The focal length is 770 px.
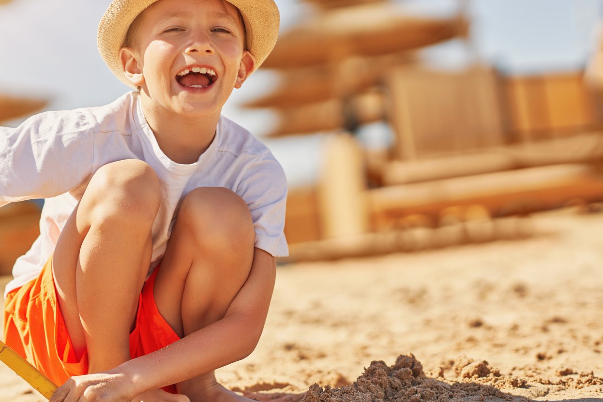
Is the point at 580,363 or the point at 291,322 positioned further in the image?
the point at 291,322

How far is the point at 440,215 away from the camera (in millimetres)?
6676

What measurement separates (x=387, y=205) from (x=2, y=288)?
10.3 ft

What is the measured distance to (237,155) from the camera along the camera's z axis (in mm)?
1823

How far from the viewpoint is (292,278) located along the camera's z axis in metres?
5.03

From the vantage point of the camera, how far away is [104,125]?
1.71 meters

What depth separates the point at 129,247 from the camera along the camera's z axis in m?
1.56

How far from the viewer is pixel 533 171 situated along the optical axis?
6.66 metres

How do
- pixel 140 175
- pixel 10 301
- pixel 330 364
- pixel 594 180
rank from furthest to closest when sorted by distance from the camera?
pixel 594 180, pixel 330 364, pixel 10 301, pixel 140 175

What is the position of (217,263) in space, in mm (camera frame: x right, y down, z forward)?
(-181, 135, 1647)

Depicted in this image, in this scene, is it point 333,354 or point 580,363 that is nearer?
point 580,363

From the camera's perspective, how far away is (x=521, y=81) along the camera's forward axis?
7465mm

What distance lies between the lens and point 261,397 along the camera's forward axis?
187 centimetres

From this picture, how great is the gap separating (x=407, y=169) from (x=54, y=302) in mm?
5272

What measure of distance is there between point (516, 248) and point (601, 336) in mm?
2737

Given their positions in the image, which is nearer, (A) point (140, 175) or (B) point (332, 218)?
(A) point (140, 175)

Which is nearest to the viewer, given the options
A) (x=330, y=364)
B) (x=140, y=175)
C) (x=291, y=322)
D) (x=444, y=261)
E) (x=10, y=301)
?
(x=140, y=175)

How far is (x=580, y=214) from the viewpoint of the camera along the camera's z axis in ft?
21.3

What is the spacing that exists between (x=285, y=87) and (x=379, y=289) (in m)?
13.2

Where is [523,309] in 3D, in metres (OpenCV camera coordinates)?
(0.85, 0.41, 2.90)

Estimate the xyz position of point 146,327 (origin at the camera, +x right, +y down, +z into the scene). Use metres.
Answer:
(-0.35, 0.28, 1.73)

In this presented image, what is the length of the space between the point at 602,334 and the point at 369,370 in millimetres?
971

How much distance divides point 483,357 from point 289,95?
48.7ft
